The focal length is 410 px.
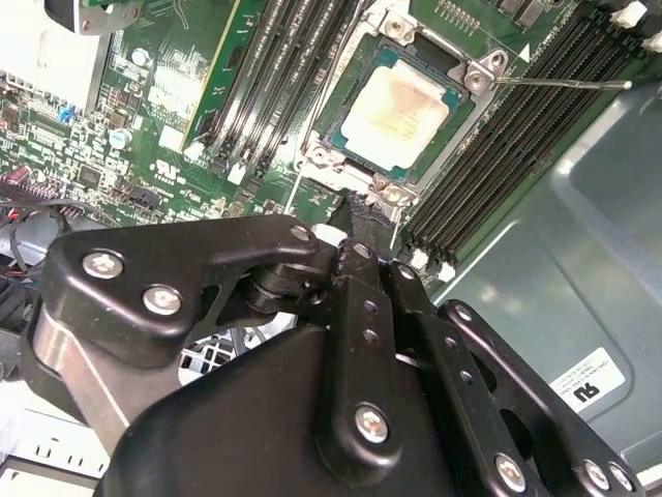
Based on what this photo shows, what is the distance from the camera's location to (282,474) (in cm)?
5.5

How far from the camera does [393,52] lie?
187 mm

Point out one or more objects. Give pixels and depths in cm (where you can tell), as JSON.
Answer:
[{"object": "cpu", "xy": [402, 104], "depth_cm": 19.8}, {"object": "thin locking lever", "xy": [564, 82]}]

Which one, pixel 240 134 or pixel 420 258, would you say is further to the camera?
pixel 420 258

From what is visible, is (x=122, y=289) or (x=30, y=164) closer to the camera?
(x=122, y=289)

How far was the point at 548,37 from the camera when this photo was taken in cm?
18.7

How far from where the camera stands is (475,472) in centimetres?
6.4

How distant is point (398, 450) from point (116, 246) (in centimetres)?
5.9

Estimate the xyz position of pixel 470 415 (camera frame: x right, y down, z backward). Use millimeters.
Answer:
(25, 31, -74)

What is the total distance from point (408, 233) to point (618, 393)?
12.8 cm

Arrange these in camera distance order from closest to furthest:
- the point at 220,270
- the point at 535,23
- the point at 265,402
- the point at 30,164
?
the point at 265,402
the point at 220,270
the point at 535,23
the point at 30,164

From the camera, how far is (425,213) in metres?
0.24

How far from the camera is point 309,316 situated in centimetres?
10.8

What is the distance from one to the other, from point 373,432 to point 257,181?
17.0cm

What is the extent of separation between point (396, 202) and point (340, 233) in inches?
4.02

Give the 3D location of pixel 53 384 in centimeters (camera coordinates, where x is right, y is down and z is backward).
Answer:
(-4.9, 2.5, -7.3)

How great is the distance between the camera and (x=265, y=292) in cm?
10.9

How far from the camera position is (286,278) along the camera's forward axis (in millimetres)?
110
